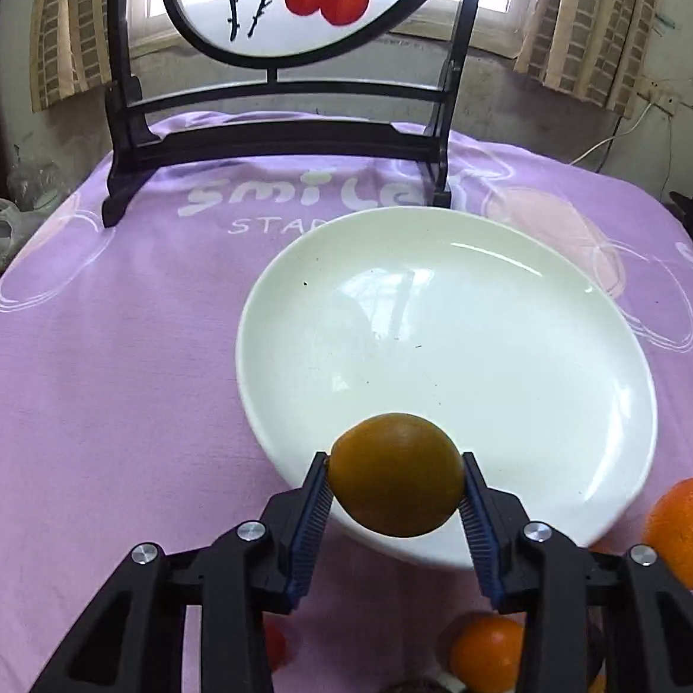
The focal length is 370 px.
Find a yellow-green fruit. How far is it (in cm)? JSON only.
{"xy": [396, 470], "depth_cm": 9.5}
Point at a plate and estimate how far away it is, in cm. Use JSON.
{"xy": [443, 315], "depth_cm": 24.0}
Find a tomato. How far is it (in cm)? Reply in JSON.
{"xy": [274, 636], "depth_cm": 11.8}
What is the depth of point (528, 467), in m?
0.187
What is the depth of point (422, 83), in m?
0.718
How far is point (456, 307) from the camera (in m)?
0.246
